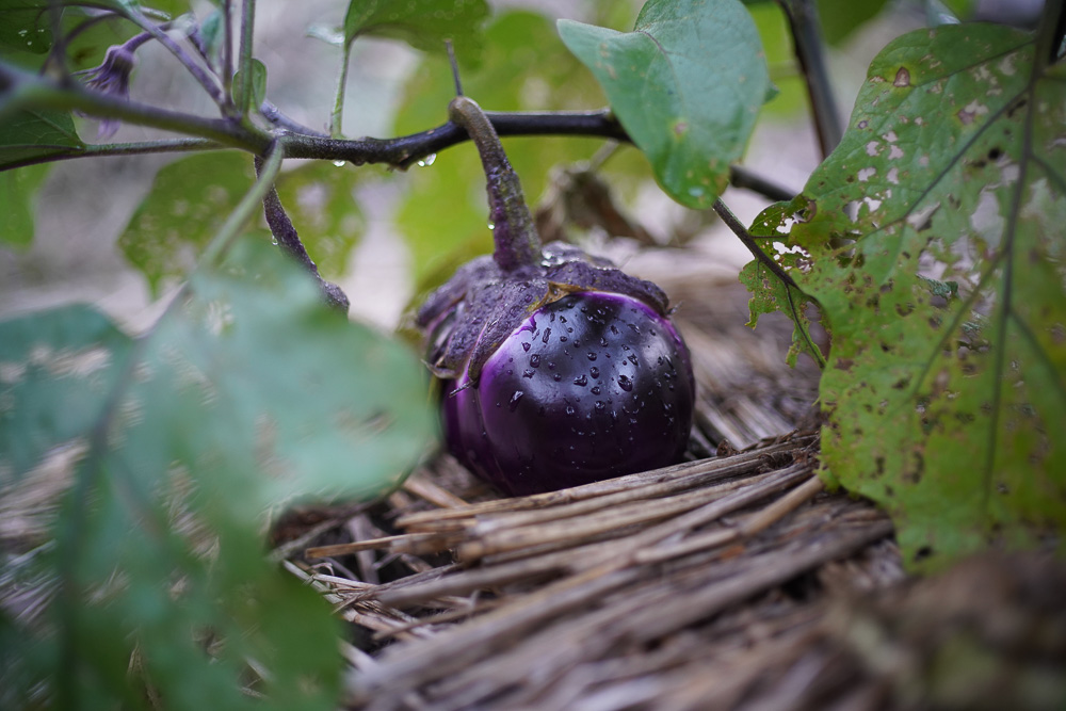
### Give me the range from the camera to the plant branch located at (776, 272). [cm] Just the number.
27

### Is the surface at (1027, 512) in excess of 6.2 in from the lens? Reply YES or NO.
YES.

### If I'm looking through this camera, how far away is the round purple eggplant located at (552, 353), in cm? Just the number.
27

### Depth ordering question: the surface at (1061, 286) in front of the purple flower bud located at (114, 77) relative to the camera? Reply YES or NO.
YES.

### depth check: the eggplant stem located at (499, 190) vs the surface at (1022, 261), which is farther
eggplant stem located at (499, 190)

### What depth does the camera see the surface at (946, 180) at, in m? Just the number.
0.24

